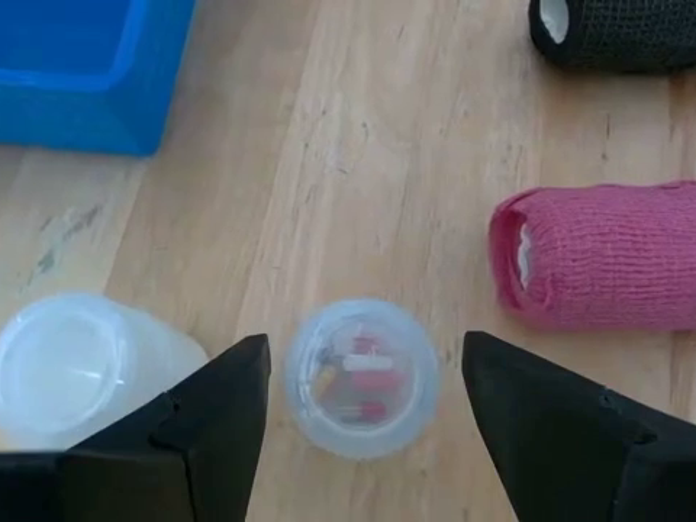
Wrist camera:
Of the surface at <199, 470> and the surface at <601, 247>, nearest the camera position is the surface at <199, 470>.
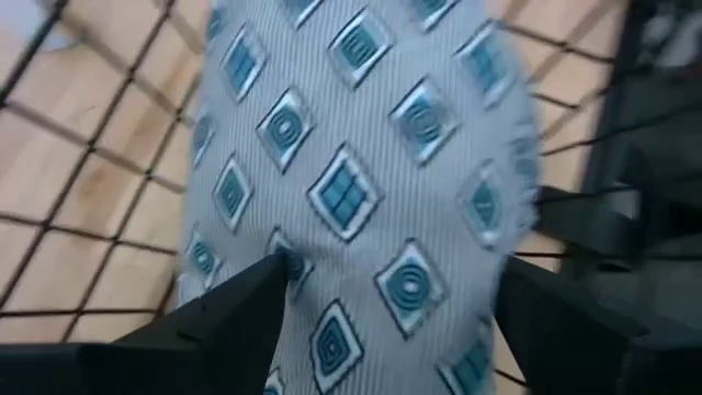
Of the surface at <433, 309> and the surface at <46, 66>, nearest the camera position is the surface at <433, 309>.
